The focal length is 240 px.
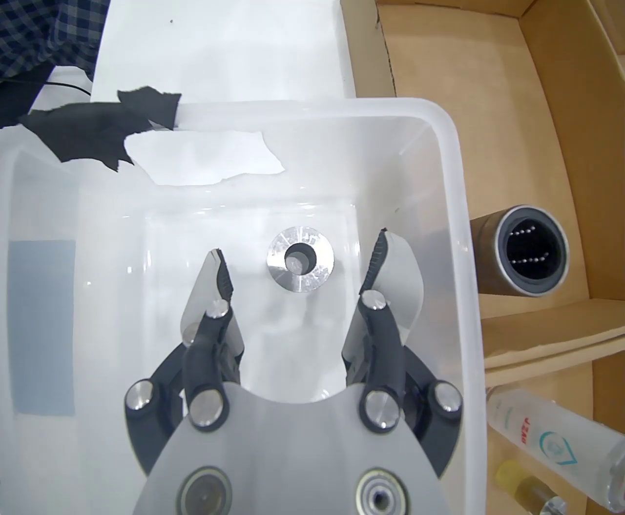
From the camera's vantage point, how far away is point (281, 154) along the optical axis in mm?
123

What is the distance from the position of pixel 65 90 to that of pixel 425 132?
72.0 cm

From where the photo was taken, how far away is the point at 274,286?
18.1 cm

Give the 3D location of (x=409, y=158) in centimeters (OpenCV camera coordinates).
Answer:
(5.2, -4.5, 11.3)

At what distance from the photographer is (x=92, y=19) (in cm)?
25.1

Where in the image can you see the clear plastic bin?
(451, 160)

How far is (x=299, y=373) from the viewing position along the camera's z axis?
0.174m

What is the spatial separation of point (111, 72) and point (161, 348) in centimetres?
24.3

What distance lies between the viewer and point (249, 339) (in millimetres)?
176

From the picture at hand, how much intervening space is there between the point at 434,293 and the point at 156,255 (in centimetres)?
19.0

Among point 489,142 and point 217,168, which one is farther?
point 489,142

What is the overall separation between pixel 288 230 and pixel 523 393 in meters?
0.204

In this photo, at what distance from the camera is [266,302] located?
7.05 inches

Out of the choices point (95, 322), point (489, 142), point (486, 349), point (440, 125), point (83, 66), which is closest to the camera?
point (440, 125)

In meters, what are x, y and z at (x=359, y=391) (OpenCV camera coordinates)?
(0.014, 0.038, 0.061)

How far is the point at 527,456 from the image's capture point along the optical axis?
0.173 meters

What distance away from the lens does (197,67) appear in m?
0.197

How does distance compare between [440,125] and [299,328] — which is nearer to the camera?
[440,125]
